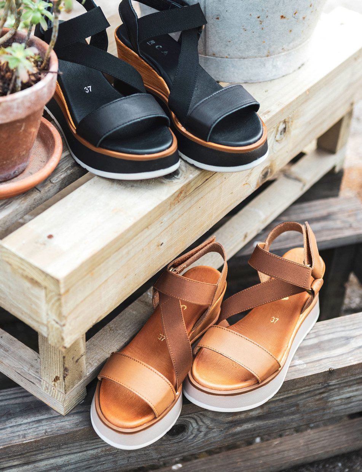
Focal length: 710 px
(1) For this image, determine the depth of the brown leather sandal pair at pixel (221, 346). In inches, please.
Solution: 31.0 inches
(2) How much distance separates the camera from the tan leather sandal at pixel (158, 355)? In inches, please.
Solution: 32.1 inches
(3) Which is the far one, the spot at (359, 34) or the leather footbed at pixel (151, 355)?
Solution: The spot at (359, 34)
(4) Can you estimate how far the platform wedge sole at pixel (190, 140) is from the tan leather upper at pixel (171, 332)? In inches, please.
Solution: 8.4 inches
(5) Find the depth of the platform wedge sole at pixel (190, 140). In inches, please.
Solution: 29.6 inches
